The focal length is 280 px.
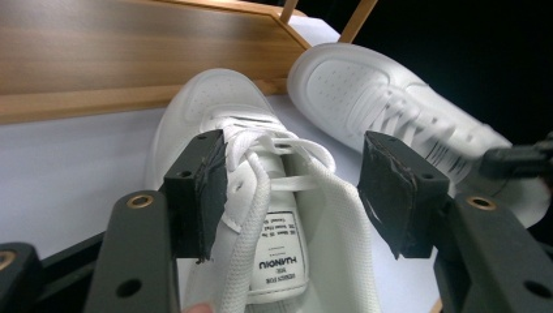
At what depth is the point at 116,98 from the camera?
0.790 feet

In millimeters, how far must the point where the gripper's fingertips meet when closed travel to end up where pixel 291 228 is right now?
72

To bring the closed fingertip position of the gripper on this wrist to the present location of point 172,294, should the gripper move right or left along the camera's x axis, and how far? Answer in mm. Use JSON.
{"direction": "left", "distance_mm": 23}

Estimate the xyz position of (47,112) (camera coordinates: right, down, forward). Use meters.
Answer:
(-0.170, -0.033, 0.208)

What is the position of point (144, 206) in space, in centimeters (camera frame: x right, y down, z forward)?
(-3.4, 1.3, 7.1)

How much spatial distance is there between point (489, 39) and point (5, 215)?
1265mm

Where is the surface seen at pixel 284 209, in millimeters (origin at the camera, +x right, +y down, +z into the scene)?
(5, 31, 168)

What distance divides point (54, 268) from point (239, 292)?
1.94 inches

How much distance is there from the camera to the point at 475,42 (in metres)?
0.990

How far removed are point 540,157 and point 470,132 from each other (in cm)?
5.3

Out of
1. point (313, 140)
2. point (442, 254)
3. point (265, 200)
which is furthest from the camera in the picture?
point (313, 140)

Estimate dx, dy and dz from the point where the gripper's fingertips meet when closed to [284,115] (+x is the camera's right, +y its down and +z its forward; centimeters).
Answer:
(0.5, -4.4, 22.8)

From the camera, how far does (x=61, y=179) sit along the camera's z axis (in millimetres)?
186

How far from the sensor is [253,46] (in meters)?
0.415

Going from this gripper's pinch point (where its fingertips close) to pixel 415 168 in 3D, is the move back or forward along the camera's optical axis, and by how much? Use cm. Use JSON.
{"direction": "back", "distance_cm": 2.5}

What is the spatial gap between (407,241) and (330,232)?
69mm

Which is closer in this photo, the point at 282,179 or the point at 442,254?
the point at 442,254

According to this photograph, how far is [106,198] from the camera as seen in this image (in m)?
0.190

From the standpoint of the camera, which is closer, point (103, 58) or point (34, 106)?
point (34, 106)

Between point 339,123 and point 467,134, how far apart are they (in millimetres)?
117

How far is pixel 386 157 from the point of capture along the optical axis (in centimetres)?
9.3

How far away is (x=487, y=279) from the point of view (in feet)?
0.174

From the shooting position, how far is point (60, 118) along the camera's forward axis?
21.5cm

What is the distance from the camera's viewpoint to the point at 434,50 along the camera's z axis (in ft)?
3.603

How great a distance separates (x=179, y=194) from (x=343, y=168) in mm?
257

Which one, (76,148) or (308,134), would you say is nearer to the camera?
(76,148)

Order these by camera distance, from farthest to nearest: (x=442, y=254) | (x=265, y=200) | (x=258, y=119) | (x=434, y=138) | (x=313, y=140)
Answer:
(x=313, y=140)
(x=434, y=138)
(x=258, y=119)
(x=265, y=200)
(x=442, y=254)
